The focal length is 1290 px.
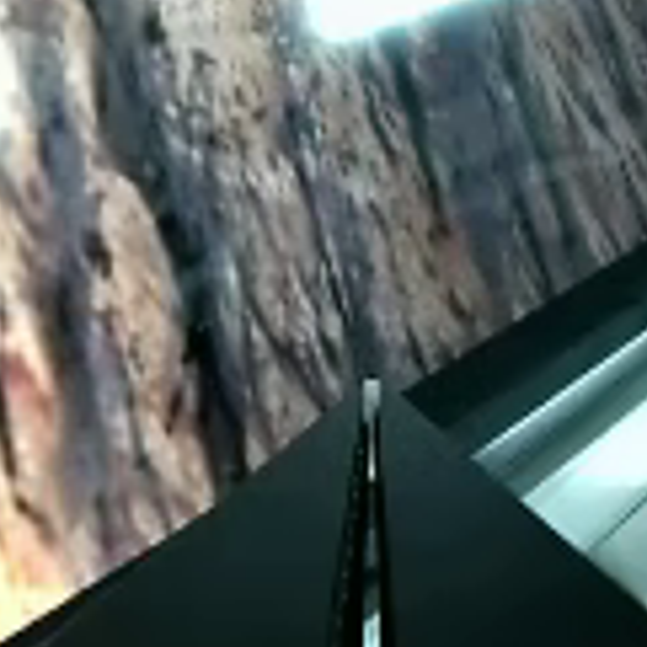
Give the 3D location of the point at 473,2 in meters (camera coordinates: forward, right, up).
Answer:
(0.620, 0.073, 0.157)

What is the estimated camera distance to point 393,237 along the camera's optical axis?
1.842 ft

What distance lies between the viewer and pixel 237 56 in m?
0.518

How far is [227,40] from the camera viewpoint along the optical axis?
51.6cm

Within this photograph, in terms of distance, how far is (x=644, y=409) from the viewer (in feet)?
2.126

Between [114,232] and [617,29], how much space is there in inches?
14.01

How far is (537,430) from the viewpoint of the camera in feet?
1.997

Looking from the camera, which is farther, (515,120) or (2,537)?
(515,120)

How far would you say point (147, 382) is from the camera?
0.468 m

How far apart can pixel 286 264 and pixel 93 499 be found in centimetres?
12.7

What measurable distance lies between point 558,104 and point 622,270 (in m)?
0.095

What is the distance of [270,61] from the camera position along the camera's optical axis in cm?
52.9

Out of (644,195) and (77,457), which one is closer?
(77,457)

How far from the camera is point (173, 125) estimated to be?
492 millimetres

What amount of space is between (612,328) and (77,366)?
31.6 cm

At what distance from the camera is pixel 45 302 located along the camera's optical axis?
0.446 metres

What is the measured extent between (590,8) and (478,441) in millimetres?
258

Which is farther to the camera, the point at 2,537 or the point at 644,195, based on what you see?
the point at 644,195

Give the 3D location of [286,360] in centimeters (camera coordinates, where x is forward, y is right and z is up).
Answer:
(51.2, -1.5, -1.5)

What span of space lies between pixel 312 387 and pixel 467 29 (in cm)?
20.7

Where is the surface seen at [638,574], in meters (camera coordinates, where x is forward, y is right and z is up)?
(0.625, 0.152, -0.121)
